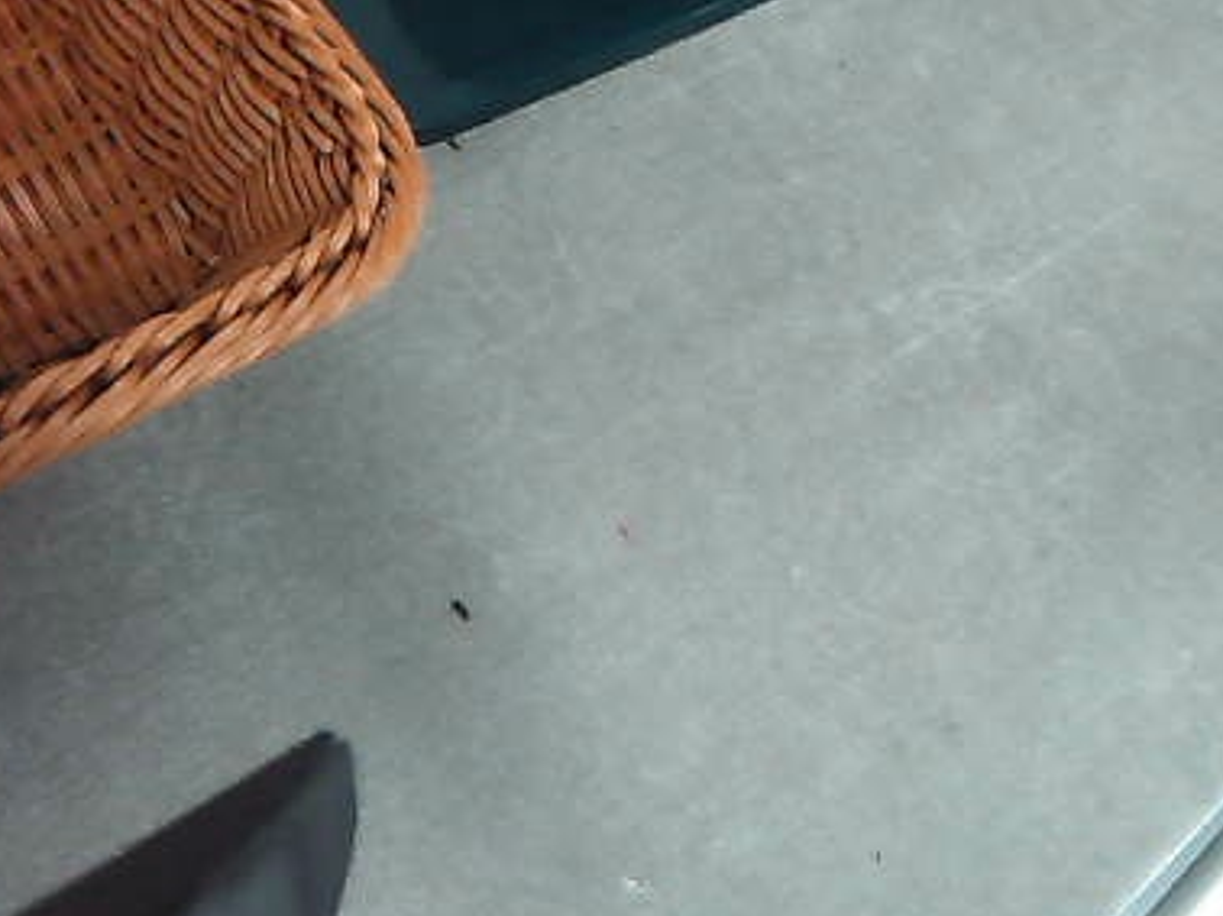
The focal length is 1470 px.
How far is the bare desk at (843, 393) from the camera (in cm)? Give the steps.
Actual size: about 25.7 cm
Endpoints: (600, 82), (1198, 847)
Size in pixels = sqrt((1198 - 600)^2 + (847 - 82)^2) = 971 px
Distance = focal length * actual size / size in pixels = 1470 * 25.7 / 971 = 38.9 cm
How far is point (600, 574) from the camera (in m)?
0.349
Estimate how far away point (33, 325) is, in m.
0.314
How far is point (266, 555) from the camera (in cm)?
32.3
